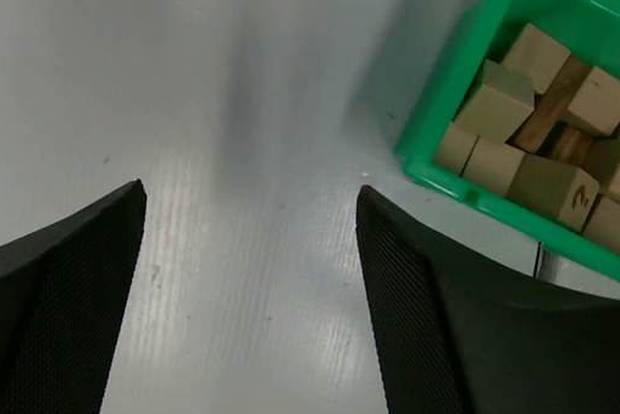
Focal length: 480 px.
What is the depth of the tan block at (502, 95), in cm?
26.3
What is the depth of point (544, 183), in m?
0.253
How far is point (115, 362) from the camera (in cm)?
29.9
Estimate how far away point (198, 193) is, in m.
0.298
